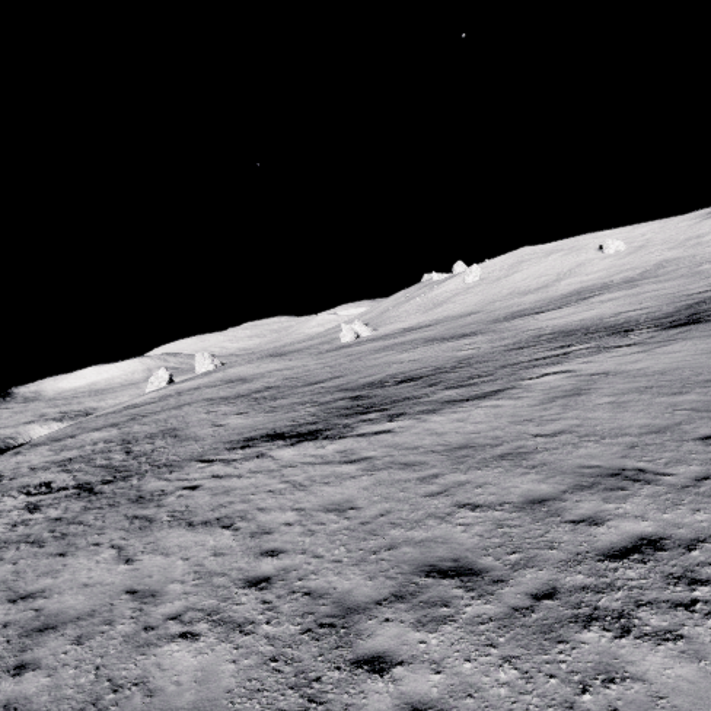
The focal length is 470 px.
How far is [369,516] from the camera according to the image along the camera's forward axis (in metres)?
9.83

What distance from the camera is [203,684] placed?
6.05 meters

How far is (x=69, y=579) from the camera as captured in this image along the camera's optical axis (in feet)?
34.2

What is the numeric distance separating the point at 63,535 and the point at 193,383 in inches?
2182

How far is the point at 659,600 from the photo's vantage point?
549 cm

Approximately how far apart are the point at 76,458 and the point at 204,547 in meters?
21.7

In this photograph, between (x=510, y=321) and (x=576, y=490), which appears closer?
(x=576, y=490)

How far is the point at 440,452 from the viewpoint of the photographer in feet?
42.0

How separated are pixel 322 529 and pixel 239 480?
6.06 m

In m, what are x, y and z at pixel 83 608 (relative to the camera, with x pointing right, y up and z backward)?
(-5.10, -4.75, -8.90)

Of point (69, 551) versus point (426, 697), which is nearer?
point (426, 697)

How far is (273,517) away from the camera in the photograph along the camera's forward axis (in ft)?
36.4

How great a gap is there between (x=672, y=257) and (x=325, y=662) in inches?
2751

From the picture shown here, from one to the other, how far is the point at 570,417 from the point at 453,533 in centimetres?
655

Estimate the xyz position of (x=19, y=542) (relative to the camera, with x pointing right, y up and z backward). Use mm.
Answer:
(-9878, -5517, -13933)

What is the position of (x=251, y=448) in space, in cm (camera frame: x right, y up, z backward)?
(-430, -383, -1938)

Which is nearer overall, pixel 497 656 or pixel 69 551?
pixel 497 656

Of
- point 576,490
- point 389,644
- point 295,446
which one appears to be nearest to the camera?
point 389,644

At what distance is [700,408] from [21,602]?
15749mm

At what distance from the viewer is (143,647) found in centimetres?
717

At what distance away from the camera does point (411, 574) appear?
731cm

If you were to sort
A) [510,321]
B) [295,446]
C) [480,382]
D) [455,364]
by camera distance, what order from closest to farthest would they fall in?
1. [295,446]
2. [480,382]
3. [455,364]
4. [510,321]

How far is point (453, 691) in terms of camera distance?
16.3ft
